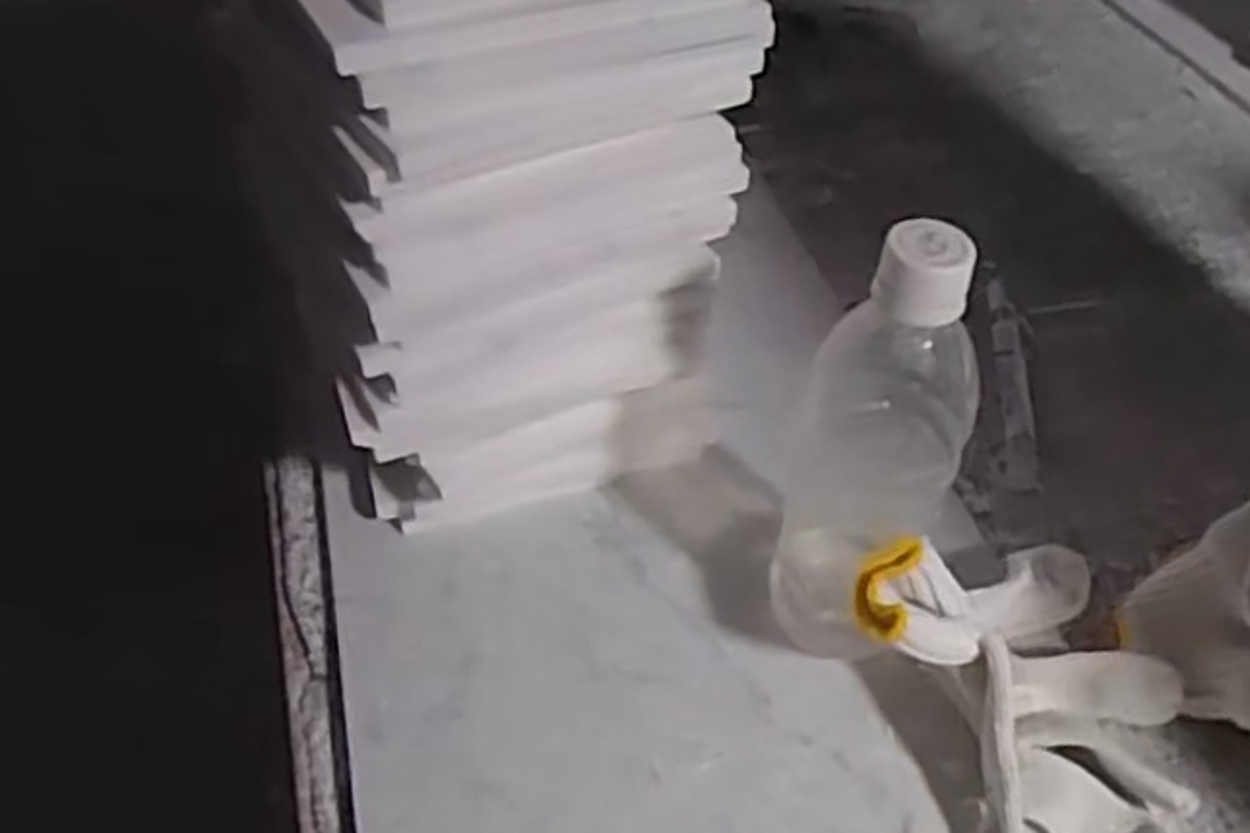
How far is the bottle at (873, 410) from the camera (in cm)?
46.0
